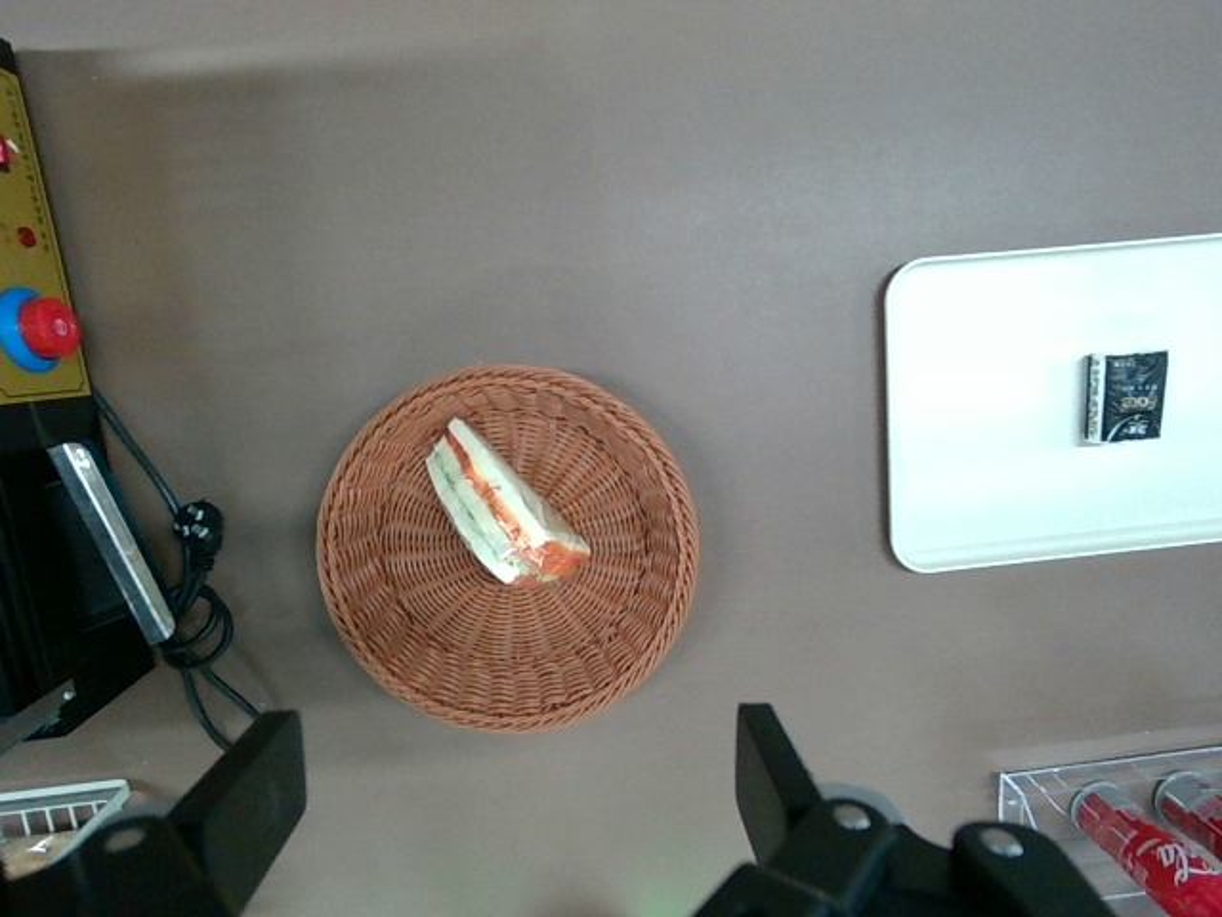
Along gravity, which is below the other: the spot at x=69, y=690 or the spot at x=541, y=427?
The spot at x=541, y=427

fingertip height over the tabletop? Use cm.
About 45.7 cm

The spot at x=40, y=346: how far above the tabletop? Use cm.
About 8.3 cm

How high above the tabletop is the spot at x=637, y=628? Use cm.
About 3.2 cm

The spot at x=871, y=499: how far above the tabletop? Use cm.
About 0.0 cm

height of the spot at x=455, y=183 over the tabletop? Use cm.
About 0.0 cm

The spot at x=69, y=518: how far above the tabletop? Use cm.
About 7.5 cm

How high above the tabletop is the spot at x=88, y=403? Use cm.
About 2.5 cm

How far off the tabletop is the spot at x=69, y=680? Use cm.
About 11.5 cm

